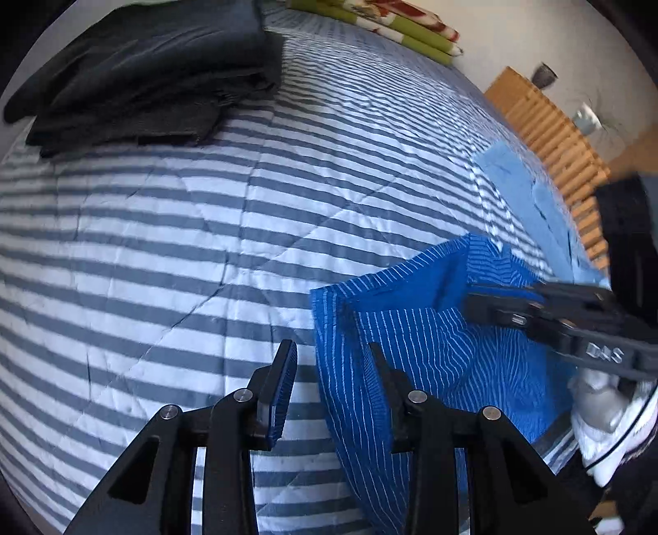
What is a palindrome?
A palindrome is a word or phrase that reads the same forwards and backwards, such as "level".
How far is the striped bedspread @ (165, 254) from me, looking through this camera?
129 mm
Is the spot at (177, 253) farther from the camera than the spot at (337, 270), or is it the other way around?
The spot at (337, 270)
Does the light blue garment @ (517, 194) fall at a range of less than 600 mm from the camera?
Yep
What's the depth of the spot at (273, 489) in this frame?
100 mm
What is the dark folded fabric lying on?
It is lying on the striped bed cover.
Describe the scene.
A wrist or gripper camera looks down at a bed with a striped quilted cover, where several pieces of cloth are laid out. Black gripper jaws reach in from the bottom near a bright blue striped cloth, and another dark robotic gripper comes in from the right. Dark folded fabric and a green and patterned folded textile lie toward the far side, with a slatted wooden piece beyond the bed.
